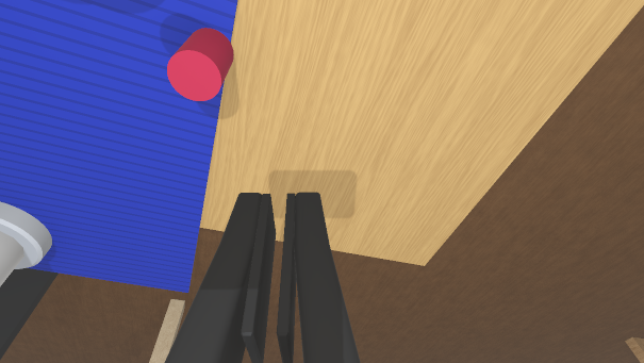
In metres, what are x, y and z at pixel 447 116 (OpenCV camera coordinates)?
(0.103, -0.053, 0.273)

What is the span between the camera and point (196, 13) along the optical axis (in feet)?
0.699

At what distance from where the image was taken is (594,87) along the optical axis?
110.1cm

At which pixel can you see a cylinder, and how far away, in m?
[201, 65], 0.191 m

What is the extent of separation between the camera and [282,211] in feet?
1.107

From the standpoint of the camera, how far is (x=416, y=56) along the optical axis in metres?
0.240

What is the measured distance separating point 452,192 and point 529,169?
1212 millimetres

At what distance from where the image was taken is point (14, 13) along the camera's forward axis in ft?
0.685

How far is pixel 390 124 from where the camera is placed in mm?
275

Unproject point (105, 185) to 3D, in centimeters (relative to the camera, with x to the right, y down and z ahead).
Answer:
(-20.3, 0.4, 30.5)

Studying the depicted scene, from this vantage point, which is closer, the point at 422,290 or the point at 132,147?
the point at 132,147

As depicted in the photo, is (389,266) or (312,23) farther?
(389,266)

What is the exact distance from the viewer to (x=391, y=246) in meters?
0.380

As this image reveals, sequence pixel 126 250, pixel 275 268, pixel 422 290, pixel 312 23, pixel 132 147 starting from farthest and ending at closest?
1. pixel 422 290
2. pixel 275 268
3. pixel 126 250
4. pixel 132 147
5. pixel 312 23

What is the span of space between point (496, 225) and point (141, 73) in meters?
1.619

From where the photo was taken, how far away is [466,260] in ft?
5.570

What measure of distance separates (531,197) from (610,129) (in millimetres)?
364

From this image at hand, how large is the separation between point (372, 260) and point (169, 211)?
4.763 feet
